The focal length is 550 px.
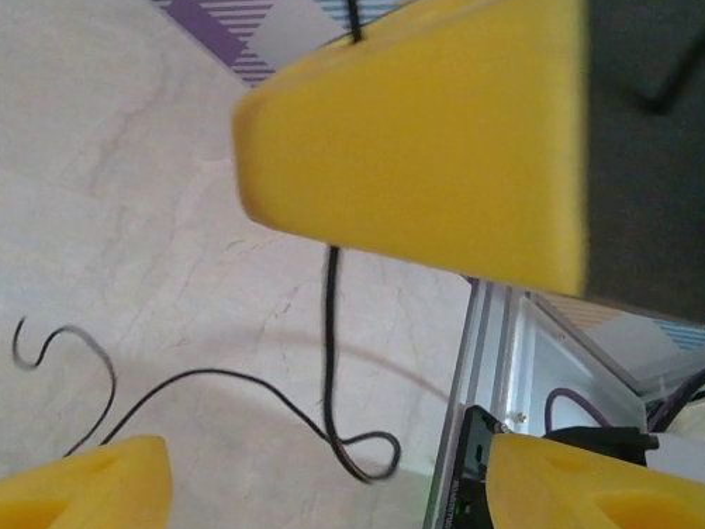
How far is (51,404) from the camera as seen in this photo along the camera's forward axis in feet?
0.965

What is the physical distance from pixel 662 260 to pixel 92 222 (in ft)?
1.181

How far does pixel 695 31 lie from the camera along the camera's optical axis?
6.3 centimetres

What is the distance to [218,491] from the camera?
331 mm

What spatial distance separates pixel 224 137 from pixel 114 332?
0.209 meters

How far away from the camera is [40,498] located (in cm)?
6.9

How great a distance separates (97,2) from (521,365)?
0.529 meters

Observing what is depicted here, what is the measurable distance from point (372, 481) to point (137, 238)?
242 mm

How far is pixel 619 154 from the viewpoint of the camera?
0.059 metres

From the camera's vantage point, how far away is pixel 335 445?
38.9cm

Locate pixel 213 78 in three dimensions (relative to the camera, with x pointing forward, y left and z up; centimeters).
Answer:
(49.8, 12.8, 17.1)

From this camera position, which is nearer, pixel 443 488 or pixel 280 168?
pixel 280 168

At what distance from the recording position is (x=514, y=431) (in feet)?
1.745

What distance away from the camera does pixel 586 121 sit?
0.182ft

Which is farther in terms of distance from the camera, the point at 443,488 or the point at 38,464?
the point at 443,488

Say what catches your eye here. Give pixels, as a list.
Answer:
- hanging black cable (332, 324)

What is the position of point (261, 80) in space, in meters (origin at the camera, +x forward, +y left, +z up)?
(0.598, 0.101, 0.201)

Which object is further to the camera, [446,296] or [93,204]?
[446,296]
